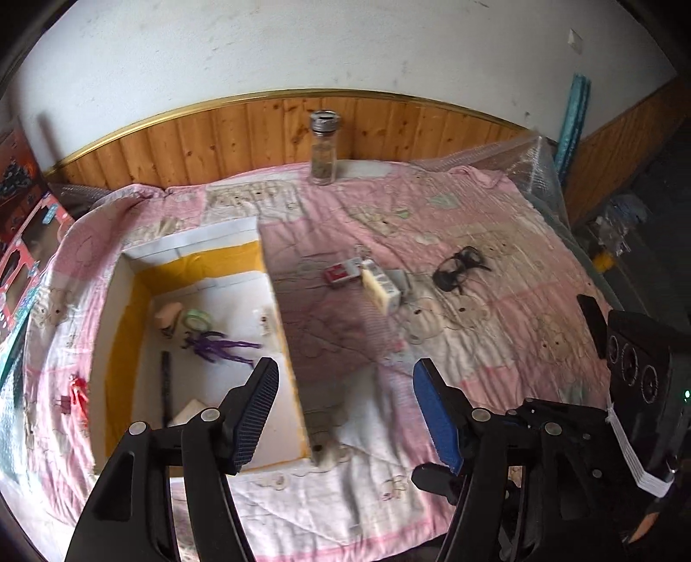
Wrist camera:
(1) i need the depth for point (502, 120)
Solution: Roughly 24.7in.
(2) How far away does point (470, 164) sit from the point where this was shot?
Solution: It's 28.9in away.
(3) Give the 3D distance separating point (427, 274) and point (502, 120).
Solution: About 26.8in, straight-line.
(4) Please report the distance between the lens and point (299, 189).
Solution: About 23.8in.
